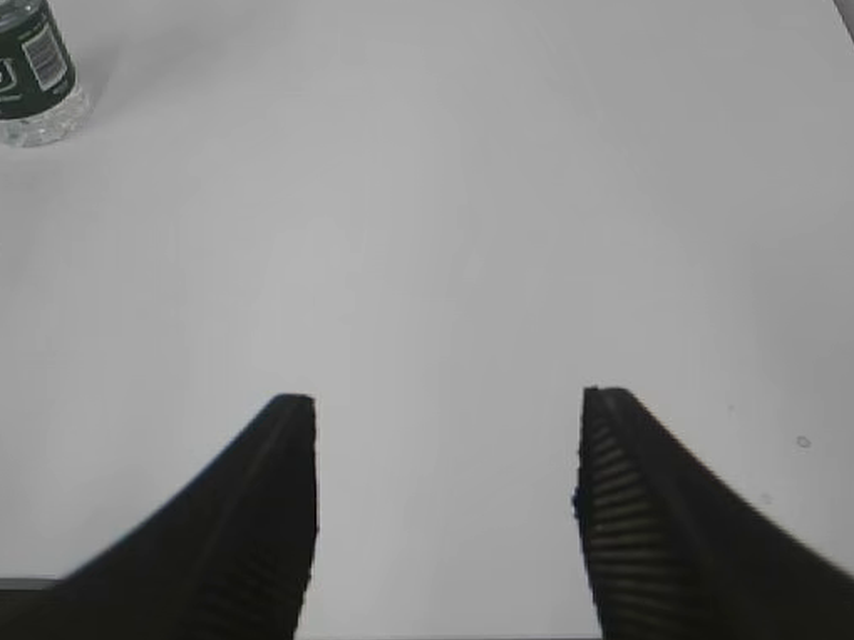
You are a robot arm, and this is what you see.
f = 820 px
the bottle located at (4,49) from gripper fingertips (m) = 0.416
